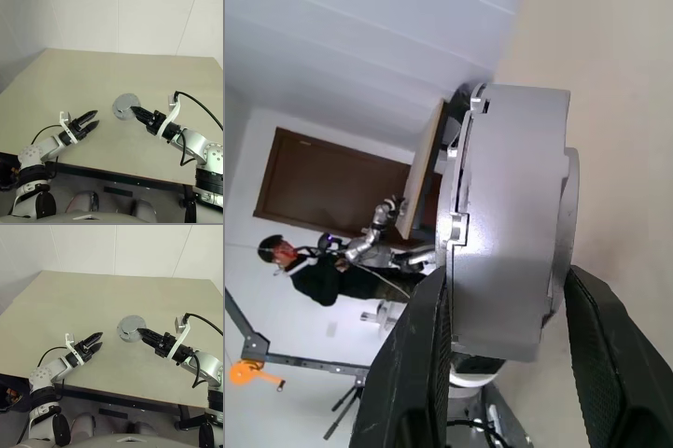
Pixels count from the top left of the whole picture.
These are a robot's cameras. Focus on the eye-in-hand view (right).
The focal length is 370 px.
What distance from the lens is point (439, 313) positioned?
80mm

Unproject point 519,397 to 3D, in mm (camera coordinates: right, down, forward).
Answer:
(67, 166, 346)

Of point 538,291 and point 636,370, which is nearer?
point 636,370

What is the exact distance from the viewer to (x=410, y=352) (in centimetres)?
6.9

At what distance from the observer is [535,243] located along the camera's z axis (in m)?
0.087

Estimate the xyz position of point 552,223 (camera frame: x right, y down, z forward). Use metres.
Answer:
(0.025, 0.000, 0.086)

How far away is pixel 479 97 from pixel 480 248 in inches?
1.62

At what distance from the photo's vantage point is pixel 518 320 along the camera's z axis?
9.1cm

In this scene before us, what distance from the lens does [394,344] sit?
0.236 feet

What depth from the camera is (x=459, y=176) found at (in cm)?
9.3

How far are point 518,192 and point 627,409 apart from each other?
0.164 feet

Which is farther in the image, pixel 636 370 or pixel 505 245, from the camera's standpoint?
pixel 505 245

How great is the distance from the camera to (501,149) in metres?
0.091

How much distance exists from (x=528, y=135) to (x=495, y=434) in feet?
1.152

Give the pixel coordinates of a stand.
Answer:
[246,368]

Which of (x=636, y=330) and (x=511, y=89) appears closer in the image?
(x=636, y=330)

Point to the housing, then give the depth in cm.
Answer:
(507,242), 8.8 cm

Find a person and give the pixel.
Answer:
(311,272)

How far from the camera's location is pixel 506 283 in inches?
3.54

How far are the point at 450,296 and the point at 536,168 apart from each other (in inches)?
1.50
